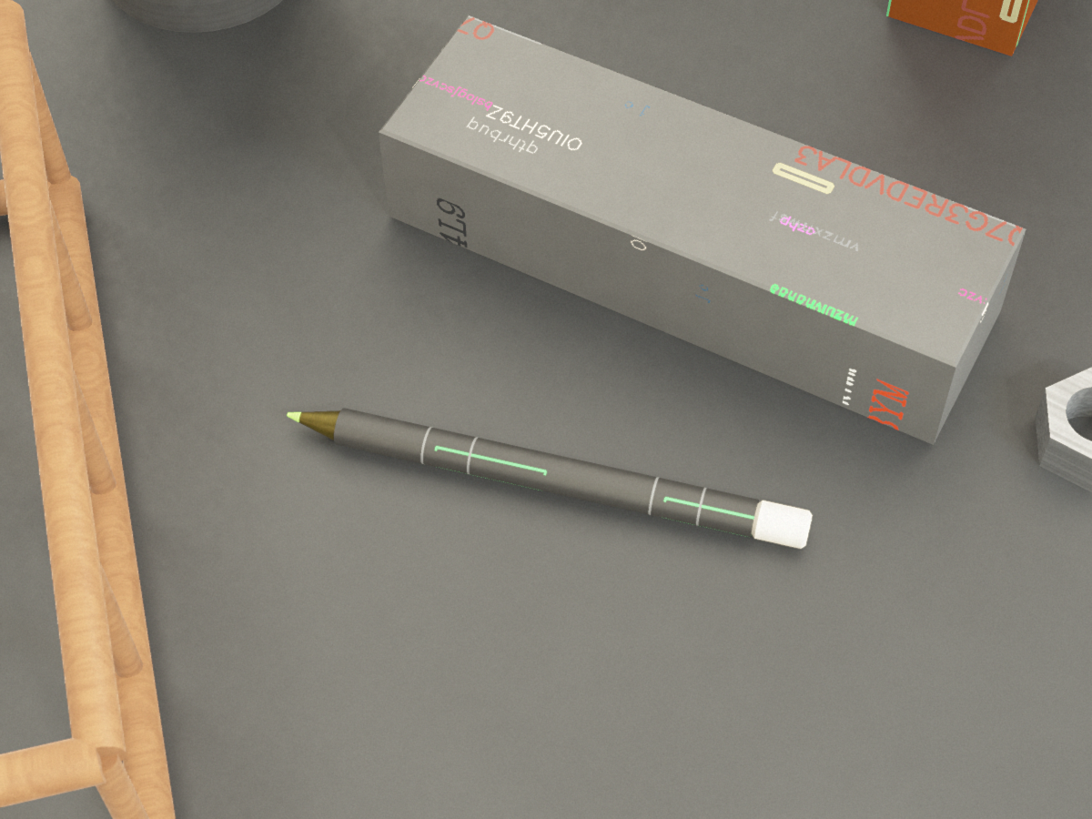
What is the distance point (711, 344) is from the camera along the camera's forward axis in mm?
508

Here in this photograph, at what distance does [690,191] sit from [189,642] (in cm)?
16.8

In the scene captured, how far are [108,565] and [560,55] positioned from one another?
18.0 centimetres

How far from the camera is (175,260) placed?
0.531 metres

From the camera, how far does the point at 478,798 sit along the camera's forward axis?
444 millimetres

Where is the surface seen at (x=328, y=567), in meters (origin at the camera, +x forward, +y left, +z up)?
(0.478, 0.053, -0.039)

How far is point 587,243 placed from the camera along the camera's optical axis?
50.1 cm

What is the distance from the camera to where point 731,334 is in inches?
19.70

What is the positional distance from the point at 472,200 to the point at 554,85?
0.125 ft

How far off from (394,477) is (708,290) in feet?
0.302

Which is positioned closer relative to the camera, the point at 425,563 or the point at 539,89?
the point at 425,563

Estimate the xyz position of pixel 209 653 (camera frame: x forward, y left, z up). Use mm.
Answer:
(465, 80, -58)

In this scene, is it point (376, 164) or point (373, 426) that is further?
point (376, 164)

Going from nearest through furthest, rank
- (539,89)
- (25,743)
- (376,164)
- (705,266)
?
(25,743) → (705,266) → (539,89) → (376,164)

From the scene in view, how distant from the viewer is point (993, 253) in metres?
0.483

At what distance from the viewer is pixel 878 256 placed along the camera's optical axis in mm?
483

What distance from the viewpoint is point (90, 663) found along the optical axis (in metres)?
0.379

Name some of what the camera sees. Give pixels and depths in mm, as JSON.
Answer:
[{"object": "box", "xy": [701, 225], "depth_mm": 489}]
